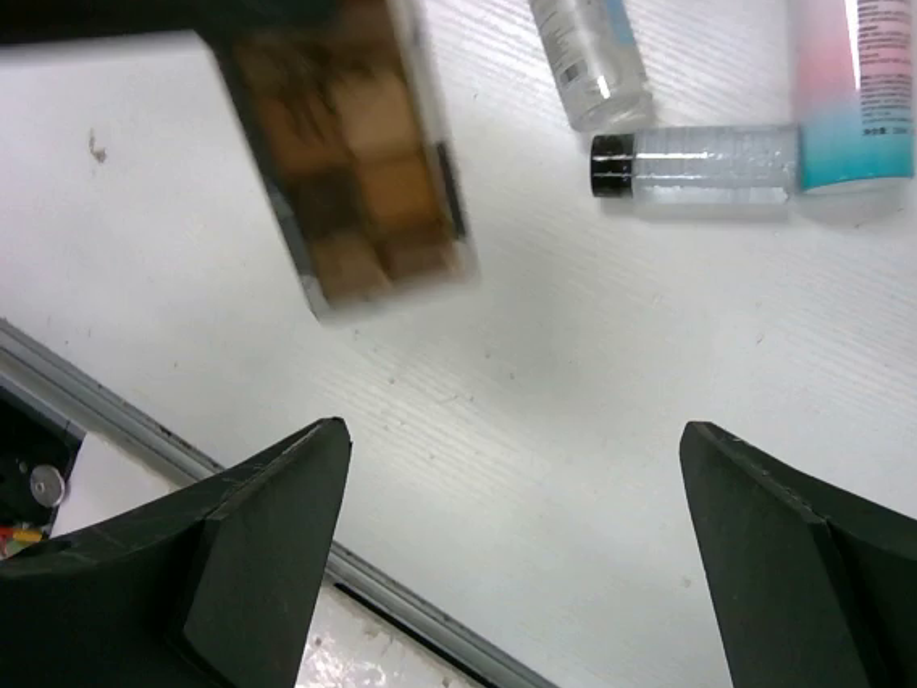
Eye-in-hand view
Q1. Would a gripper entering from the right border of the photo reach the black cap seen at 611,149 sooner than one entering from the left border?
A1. Yes

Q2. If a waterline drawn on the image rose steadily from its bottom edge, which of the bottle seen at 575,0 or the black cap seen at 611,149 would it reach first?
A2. The black cap

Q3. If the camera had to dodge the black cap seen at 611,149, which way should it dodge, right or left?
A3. Left

